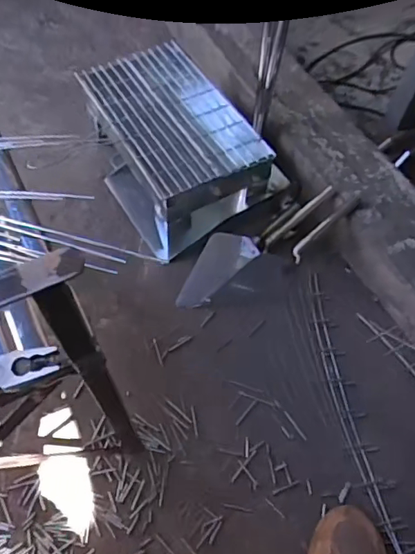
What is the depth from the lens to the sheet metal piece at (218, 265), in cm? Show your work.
Edges: (176, 306), (251, 238)
Real size across the line of sight ≈ 18.7 cm
Size in the image = √((251 - 176)² + (306 - 238)²) = 101 px
Focal length ≈ 530 px
Distance from the camera = focal length · real size / size in the image = 530 · 18.7 / 101 = 98.1 cm
